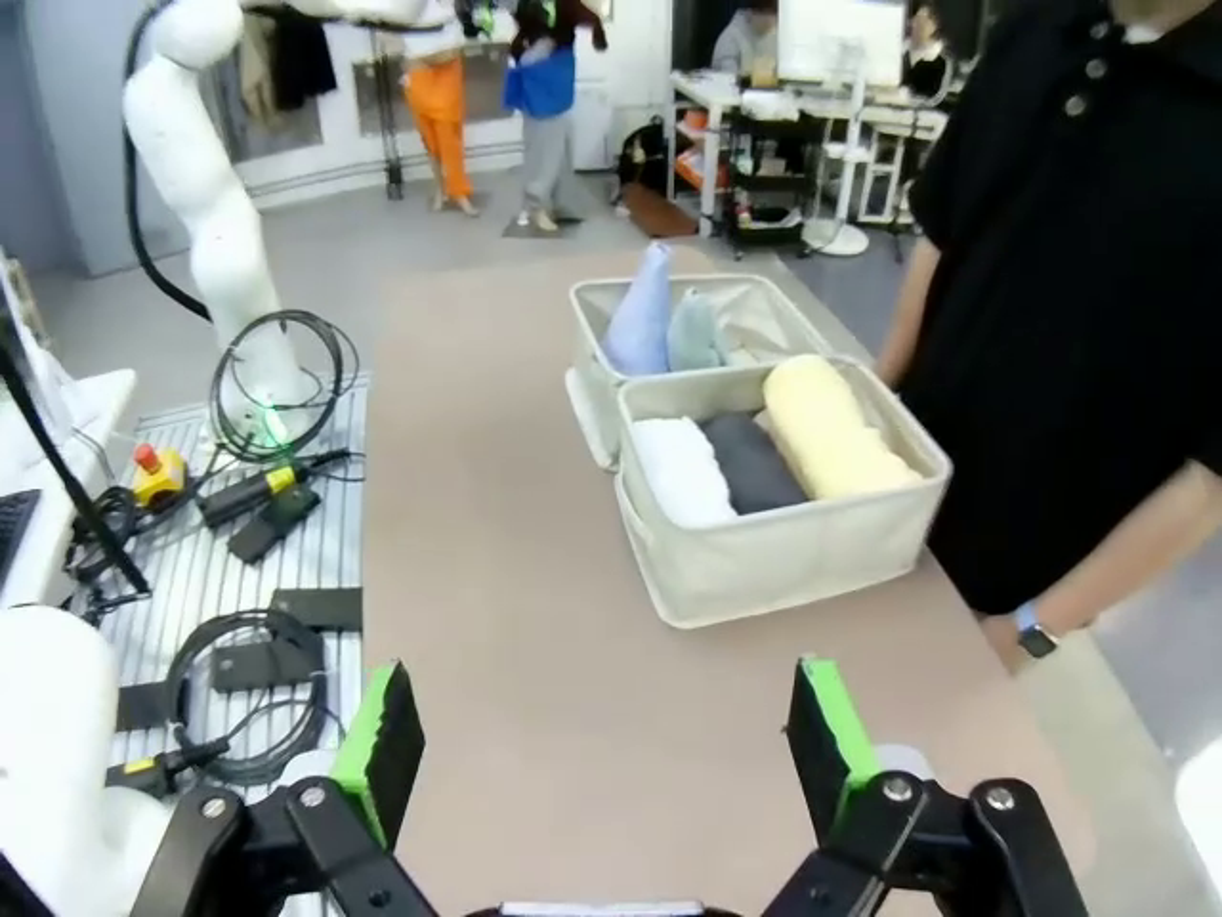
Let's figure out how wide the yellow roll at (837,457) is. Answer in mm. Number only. 90
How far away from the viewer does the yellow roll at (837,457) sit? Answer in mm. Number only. 636
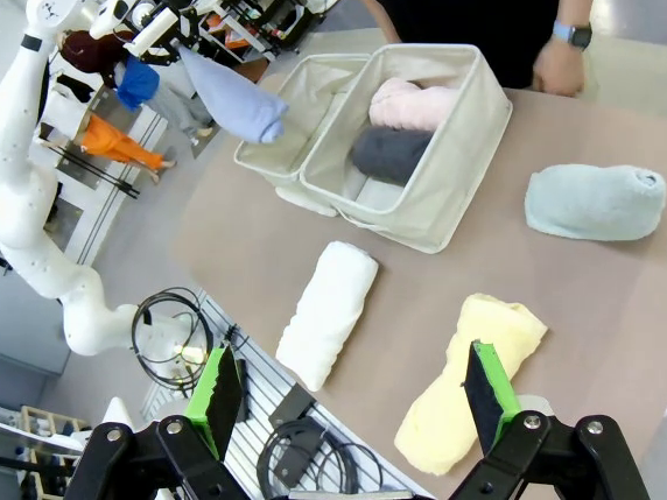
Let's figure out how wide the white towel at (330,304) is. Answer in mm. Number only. 92
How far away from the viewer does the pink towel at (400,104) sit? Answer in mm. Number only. 620
